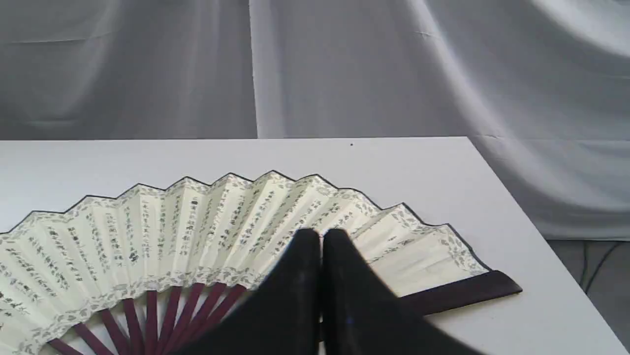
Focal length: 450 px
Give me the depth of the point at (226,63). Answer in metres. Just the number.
1.44
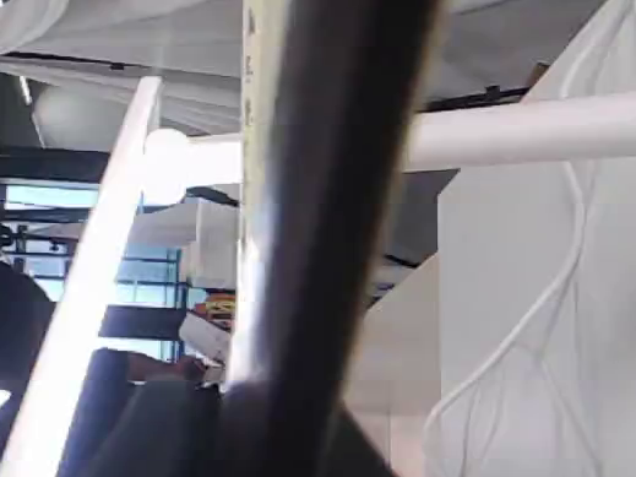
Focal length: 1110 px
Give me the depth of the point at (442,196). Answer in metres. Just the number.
1.24
